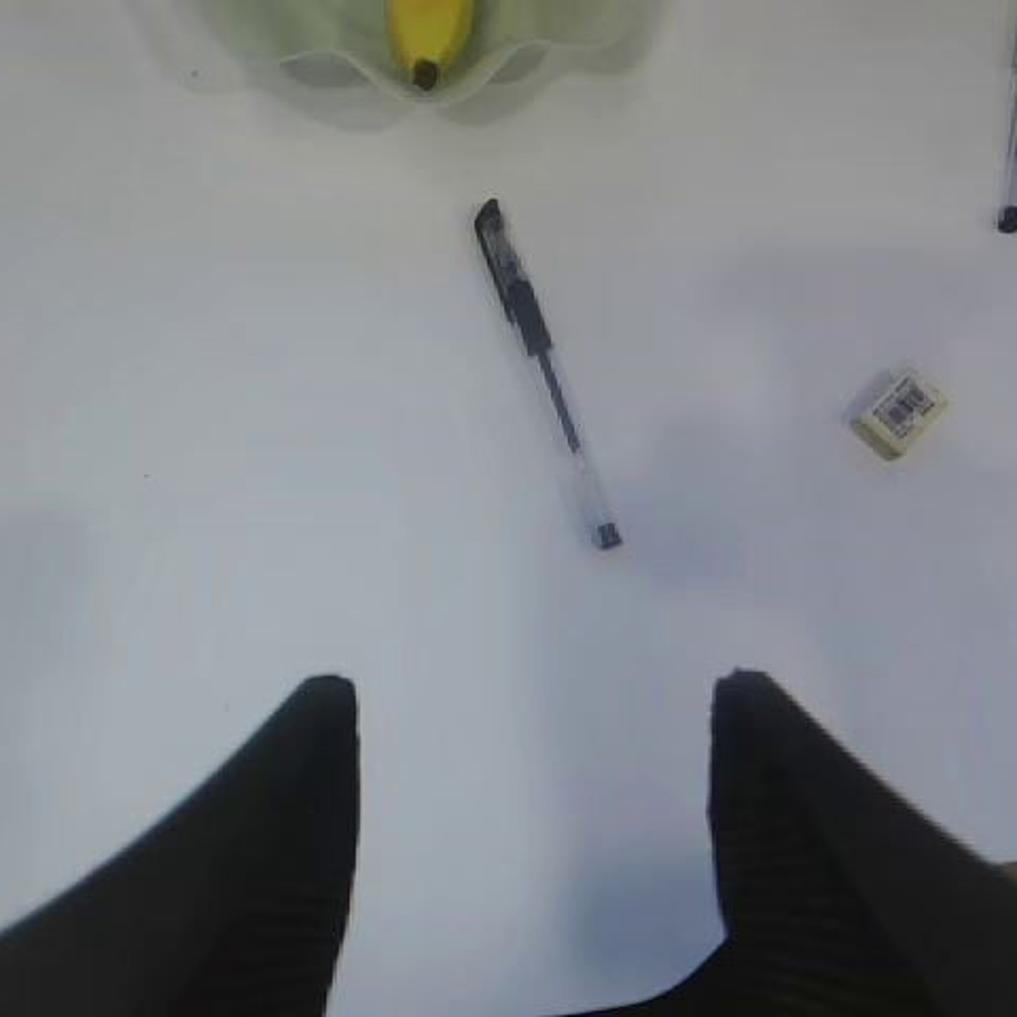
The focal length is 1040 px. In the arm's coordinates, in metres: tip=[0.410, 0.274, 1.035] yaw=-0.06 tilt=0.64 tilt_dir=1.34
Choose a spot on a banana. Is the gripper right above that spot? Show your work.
Banana: at (435, 41)
Going straight down, the gripper lands at: (433, 749)
Error right in the picture ≈ -0.009 m
Error up in the picture ≈ 0.263 m
Picture right, in the arm's axes = (cos(yaw), sin(yaw)) = (cos(-0.06), sin(-0.06)) = (0.998, -0.060)
Picture up, in the arm's axes = (-sin(yaw), cos(yaw)) = (0.060, 0.998)
Move = error right * picture right + error up * picture up = -0.009 * (0.998, -0.060) + 0.263 * (0.060, 0.998) = (0.007, 0.263) m
New position = tip + move = (0.410, 0.274) + (0.007, 0.263) = (0.417, 0.537) m
Distance to move = sqrt(0.007^2 + 0.263^2) = 0.263 m
Lined up (within 0.02 m)? 0.263 >= 0.02, so no
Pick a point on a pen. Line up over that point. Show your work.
Pen: at (509, 276)
Going straight down, the gripper lands at: (433, 749)
Error right in the picture ≈ 0.025 m
Error up in the picture ≈ 0.185 m
Picture right, in the arm's axes = (cos(yaw), sin(yaw)) = (cos(-0.06), sin(-0.06)) = (0.998, -0.060)
Picture up, in the arm's axes = (-sin(yaw), cos(yaw)) = (0.060, 0.998)
Move = error right * picture right + error up * picture up = 0.025 * (0.998, -0.060) + 0.185 * (0.060, 0.998) = (0.036, 0.183) m
New position = tip + move = (0.410, 0.274) + (0.036, 0.183) = (0.446, 0.457) m
Distance to move = sqrt(0.036^2 + 0.183^2) = 0.187 m
Lined up already (within 0.02 m)? 0.187 >= 0.02, so no
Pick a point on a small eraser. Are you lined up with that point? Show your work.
Small eraser: at (910, 403)
Going straight down, the gripper lands at: (433, 749)
Error right in the picture ≈ 0.186 m
Error up in the picture ≈ 0.135 m
Picture right, in the arm's axes = (cos(yaw), sin(yaw)) = (cos(-0.06), sin(-0.06)) = (0.998, -0.060)
Picture up, in the arm's axes = (-sin(yaw), cos(yaw)) = (0.060, 0.998)
Move = error right * picture right + error up * picture up = 0.186 * (0.998, -0.060) + 0.135 * (0.060, 0.998) = (0.194, 0.124) m
New position = tip + move = (0.410, 0.274) + (0.194, 0.124) = (0.604, 0.398) m
Distance to move = sqrt(0.194^2 + 0.124^2) = 0.230 m
Lined up (within 0.02 m)? 0.230 >= 0.02, so no
